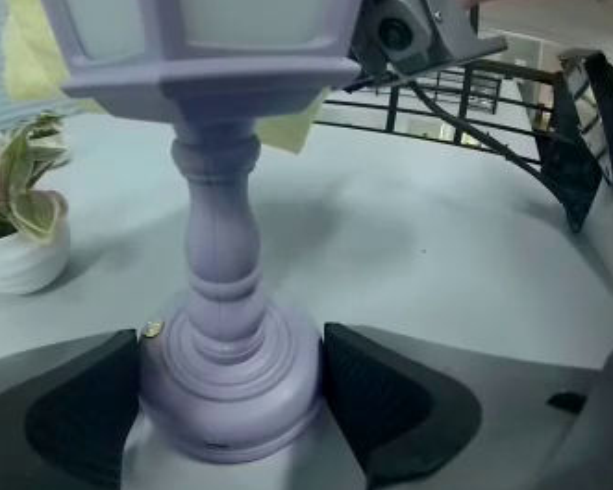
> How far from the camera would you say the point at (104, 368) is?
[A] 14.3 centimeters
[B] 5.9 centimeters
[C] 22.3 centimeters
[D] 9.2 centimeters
[B] 5.9 centimeters
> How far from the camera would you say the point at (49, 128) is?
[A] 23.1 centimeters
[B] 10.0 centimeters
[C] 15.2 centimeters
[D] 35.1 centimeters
[A] 23.1 centimeters
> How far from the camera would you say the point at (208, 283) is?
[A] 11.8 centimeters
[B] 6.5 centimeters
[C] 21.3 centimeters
[B] 6.5 centimeters
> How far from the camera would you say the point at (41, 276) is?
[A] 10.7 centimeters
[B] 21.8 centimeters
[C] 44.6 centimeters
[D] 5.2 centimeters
[A] 10.7 centimeters
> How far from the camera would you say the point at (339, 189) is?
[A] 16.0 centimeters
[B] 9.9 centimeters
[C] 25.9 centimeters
[C] 25.9 centimeters
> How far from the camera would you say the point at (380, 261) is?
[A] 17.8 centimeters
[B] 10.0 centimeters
[A] 17.8 centimeters
